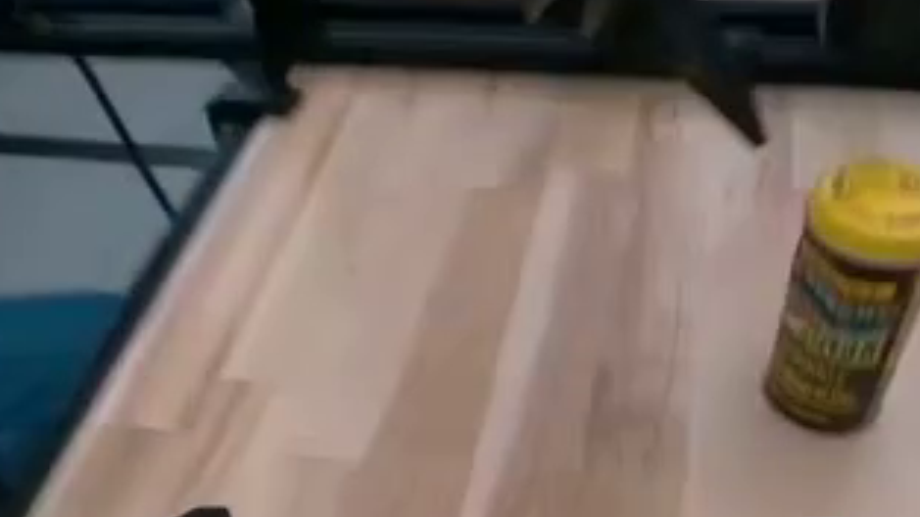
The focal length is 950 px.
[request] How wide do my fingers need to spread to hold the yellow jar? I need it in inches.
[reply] Looks like 1.9 in.
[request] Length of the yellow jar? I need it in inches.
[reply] I make the yellow jar about 4.5 in.
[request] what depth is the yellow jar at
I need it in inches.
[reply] It's about 13.5 in away.
